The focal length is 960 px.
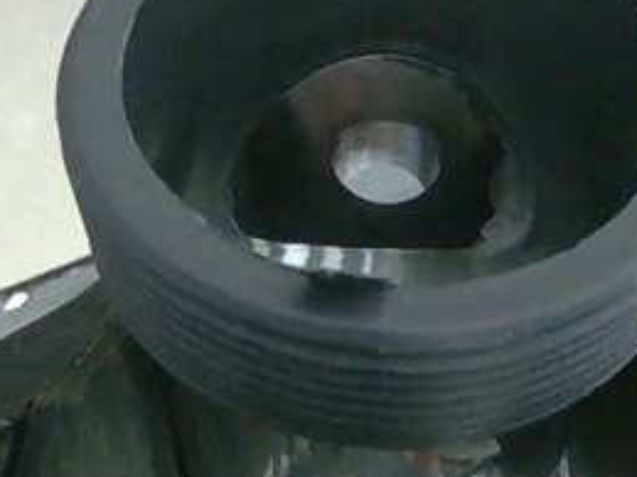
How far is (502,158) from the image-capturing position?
4.54 inches

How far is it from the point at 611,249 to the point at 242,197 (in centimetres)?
5.7

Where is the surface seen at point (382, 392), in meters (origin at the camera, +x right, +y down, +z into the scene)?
(0.005, 0.011, 0.072)

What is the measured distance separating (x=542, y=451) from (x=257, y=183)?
0.047 m

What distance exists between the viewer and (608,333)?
0.075 m

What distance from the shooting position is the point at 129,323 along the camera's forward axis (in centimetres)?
8.4

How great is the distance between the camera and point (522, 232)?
0.114 m

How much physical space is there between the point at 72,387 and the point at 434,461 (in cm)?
3.3

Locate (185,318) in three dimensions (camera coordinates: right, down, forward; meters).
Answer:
(-0.010, 0.006, 0.074)

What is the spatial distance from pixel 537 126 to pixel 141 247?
0.053m

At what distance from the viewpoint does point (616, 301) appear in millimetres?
73

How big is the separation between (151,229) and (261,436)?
0.025 metres

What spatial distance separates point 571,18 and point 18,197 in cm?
25.4

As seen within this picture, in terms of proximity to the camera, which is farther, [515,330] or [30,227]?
[30,227]

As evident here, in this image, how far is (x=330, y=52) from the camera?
11.2cm

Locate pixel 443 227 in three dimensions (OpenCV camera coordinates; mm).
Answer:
(16, -1, 120)

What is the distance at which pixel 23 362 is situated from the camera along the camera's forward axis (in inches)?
3.74

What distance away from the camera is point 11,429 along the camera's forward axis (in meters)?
0.078

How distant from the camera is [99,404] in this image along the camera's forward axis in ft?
0.305
